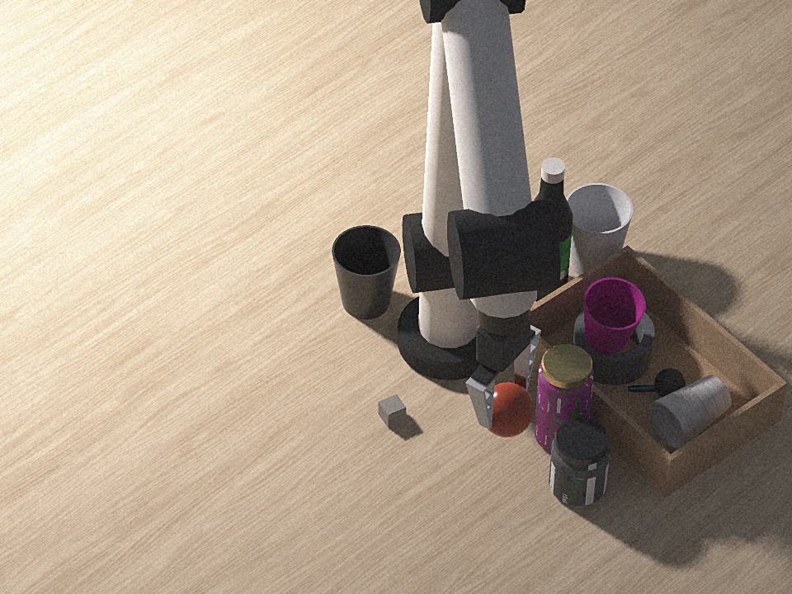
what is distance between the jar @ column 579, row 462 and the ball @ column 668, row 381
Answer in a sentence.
The estimated distance from the ball @ column 668, row 381 to the jar @ column 579, row 462 is 0.2 meters.
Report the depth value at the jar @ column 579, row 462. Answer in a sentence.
The distance from the camera to the jar @ column 579, row 462 is 3.9 meters.
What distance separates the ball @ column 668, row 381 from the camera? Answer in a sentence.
The camera is separated from the ball @ column 668, row 381 by 4.0 meters.
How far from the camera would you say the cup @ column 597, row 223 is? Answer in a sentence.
The cup @ column 597, row 223 lies at roughly 4.2 meters from the camera.
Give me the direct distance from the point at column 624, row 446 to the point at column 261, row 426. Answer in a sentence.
A string stretched from the point at column 624, row 446 to the point at column 261, row 426 would measure 0.5 meters.
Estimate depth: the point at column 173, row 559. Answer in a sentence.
The estimated depth of the point at column 173, row 559 from the camera is 3.9 meters.
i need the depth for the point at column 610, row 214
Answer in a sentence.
From the viewpoint of this photo, the point at column 610, row 214 is 4.2 meters away.
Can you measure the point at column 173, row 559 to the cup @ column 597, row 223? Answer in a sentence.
Taking depth into account, the point at column 173, row 559 and the cup @ column 597, row 223 are 0.8 meters apart.
